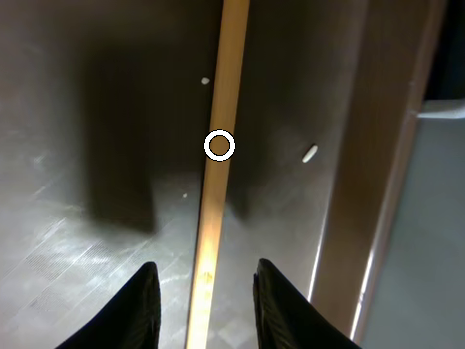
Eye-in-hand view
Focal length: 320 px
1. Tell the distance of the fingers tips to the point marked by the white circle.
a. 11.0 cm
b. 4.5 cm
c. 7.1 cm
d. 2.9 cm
b
